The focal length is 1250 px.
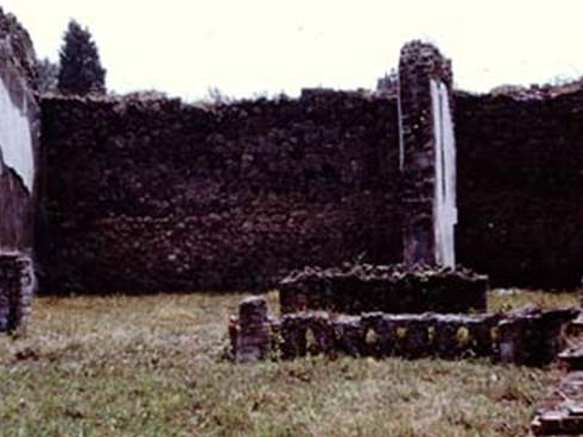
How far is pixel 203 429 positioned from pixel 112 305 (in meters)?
10.3

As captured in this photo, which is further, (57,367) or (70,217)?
(70,217)

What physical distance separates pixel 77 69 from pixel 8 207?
27620 mm

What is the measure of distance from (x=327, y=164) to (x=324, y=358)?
9.48 m

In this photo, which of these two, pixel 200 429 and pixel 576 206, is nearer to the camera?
pixel 200 429

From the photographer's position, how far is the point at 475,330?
11.6 metres

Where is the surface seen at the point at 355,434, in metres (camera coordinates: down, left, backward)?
(1.36, -0.40, -7.84)

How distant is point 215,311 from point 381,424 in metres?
9.03

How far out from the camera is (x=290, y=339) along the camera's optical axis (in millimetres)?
11837

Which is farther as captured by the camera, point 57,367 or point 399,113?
point 399,113

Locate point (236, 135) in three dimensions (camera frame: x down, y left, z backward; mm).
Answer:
(-1374, 913, -20882)

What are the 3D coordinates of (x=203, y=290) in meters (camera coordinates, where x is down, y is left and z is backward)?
(1.19, 1.46, -20.66)

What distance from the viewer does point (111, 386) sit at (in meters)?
9.94

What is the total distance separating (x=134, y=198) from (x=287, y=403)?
12394 mm

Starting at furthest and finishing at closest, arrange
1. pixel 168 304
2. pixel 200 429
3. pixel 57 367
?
pixel 168 304, pixel 57 367, pixel 200 429

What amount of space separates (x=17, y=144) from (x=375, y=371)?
36.1 ft

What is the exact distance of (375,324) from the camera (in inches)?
462

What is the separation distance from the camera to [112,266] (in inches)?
828

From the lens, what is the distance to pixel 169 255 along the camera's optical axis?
2089cm

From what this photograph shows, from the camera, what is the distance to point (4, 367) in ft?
36.8

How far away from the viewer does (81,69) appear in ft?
153

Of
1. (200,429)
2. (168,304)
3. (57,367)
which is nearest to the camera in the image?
(200,429)

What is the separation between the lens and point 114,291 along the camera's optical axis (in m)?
20.8
